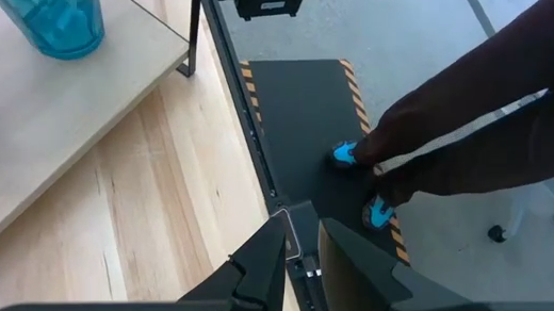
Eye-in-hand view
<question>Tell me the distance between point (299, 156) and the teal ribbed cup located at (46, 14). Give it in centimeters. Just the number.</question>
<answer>105.4</answer>
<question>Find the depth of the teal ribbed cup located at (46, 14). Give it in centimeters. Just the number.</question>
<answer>25.4</answer>
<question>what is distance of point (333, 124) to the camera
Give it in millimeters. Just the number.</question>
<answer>1360</answer>
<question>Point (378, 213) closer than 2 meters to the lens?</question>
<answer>yes</answer>
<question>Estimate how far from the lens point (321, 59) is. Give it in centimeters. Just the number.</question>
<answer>148.2</answer>
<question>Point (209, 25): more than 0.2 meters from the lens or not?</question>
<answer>yes</answer>
